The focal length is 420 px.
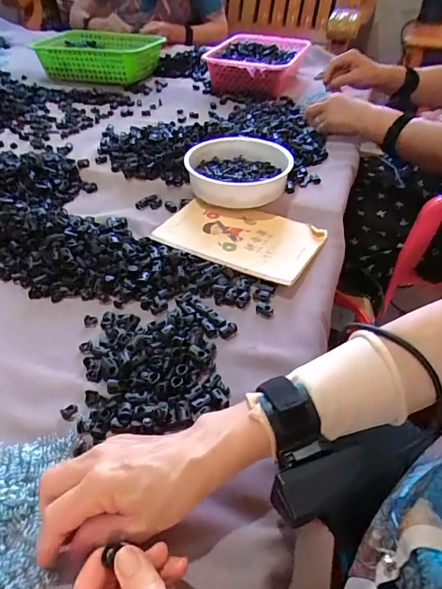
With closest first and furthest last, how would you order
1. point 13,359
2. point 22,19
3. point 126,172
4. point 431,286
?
point 13,359 → point 126,172 → point 431,286 → point 22,19

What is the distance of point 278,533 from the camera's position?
0.31 metres

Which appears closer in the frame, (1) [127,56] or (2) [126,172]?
(2) [126,172]

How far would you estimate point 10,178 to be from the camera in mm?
636

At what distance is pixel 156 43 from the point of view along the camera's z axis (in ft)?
3.75

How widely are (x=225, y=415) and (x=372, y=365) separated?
11.7cm

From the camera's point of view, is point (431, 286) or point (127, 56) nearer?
point (431, 286)

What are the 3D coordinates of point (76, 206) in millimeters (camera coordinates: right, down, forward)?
(-225, -137, 650)

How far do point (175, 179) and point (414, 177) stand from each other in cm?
49.2

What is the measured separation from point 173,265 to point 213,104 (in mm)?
625

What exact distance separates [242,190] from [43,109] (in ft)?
1.84

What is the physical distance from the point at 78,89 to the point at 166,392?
909mm

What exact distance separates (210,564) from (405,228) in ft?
2.46

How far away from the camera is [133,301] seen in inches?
19.28

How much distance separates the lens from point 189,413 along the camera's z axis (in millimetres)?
372

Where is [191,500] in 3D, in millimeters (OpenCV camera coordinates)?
(-20, 137, 280)

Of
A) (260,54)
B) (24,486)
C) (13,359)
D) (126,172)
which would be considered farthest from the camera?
(260,54)

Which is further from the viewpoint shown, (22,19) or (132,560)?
(22,19)

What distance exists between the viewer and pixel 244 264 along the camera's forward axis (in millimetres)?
533

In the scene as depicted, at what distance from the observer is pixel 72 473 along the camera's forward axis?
0.946ft

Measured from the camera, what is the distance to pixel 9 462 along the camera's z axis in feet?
1.12

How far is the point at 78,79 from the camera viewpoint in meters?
1.07

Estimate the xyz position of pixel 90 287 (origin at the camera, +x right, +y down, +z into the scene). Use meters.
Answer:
(-0.154, -0.008, 0.497)
